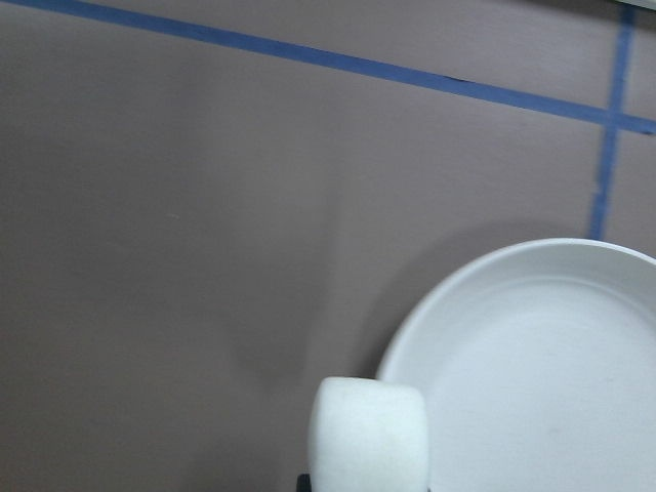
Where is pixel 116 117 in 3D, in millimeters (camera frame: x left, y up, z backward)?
(123, 77, -277)

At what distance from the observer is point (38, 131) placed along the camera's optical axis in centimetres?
27.5

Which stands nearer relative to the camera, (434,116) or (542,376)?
(542,376)

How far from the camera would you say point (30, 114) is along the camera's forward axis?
276mm

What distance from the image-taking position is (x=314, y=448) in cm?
13.9

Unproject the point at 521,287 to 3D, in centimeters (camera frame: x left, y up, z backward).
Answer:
(-10.4, -2.1, -25.8)

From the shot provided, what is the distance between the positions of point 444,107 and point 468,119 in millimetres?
16

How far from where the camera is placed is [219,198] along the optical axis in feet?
0.89

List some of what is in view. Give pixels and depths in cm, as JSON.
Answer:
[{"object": "bun", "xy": [370, 437], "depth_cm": 13.7}]

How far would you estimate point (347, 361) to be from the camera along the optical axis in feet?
0.85

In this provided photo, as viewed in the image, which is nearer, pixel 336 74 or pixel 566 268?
pixel 566 268

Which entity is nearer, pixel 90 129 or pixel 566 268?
pixel 566 268

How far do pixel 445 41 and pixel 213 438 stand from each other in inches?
10.42

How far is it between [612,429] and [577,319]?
6.1 centimetres

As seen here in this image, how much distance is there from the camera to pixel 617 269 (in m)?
0.25

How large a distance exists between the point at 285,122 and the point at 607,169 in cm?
19.1

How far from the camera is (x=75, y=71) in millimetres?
280

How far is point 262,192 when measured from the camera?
273 mm
